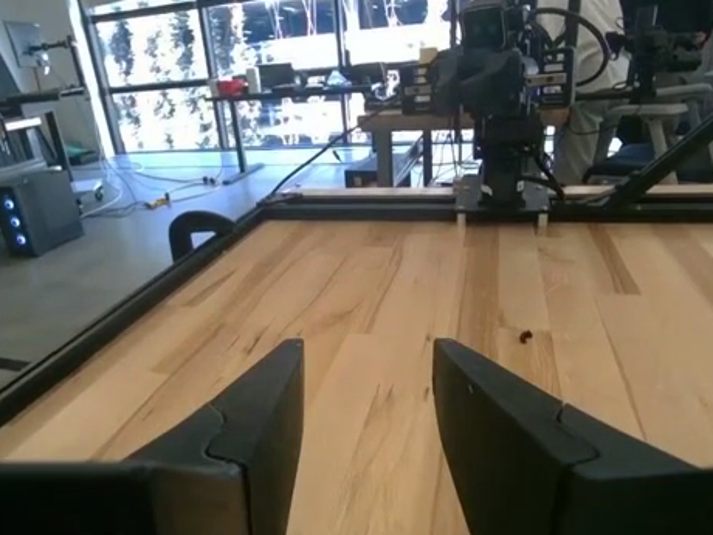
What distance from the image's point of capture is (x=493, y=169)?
0.700m

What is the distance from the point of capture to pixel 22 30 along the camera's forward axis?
413.9 centimetres

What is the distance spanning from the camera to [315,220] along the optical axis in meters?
0.788

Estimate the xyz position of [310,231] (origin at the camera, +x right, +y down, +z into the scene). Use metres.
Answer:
(-0.068, -0.052, 0.741)

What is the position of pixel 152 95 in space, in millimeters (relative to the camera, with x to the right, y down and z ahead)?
(-2037, -1717, 4896)

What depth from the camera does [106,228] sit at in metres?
3.755

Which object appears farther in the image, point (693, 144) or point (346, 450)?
point (693, 144)

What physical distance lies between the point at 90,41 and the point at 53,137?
1.710 meters

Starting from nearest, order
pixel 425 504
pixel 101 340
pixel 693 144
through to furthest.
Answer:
pixel 425 504, pixel 101 340, pixel 693 144

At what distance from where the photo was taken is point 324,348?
445mm

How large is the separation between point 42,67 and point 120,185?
1149 millimetres

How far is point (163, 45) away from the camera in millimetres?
4693

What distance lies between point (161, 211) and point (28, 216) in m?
1.026

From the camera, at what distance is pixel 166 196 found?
416.6 cm

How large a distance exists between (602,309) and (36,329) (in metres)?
2.599

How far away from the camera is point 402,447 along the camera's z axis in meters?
0.328

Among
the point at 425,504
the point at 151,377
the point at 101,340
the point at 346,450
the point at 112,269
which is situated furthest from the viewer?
the point at 112,269

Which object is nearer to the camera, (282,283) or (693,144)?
(282,283)

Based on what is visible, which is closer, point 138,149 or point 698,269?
point 698,269

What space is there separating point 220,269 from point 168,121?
4.897 m

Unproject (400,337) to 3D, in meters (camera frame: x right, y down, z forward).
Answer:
(0.039, 0.063, 0.453)

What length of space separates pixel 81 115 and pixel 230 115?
1.513 m

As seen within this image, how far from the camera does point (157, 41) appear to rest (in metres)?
4.689
